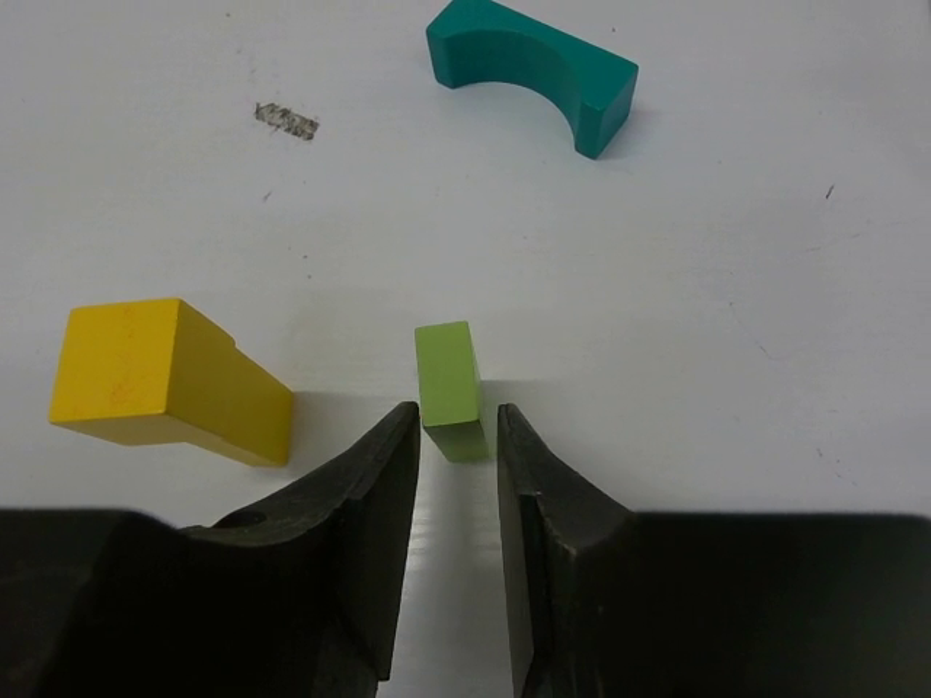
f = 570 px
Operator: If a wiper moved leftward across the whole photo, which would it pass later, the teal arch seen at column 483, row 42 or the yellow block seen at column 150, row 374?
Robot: The yellow block
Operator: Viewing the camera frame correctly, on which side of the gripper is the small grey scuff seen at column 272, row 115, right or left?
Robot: Left
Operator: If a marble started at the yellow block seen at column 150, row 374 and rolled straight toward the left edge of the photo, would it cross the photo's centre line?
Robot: No
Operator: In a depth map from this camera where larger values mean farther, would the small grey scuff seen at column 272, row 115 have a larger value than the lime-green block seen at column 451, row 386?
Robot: Yes
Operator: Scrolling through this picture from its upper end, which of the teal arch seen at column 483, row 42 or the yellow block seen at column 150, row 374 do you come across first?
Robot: The teal arch
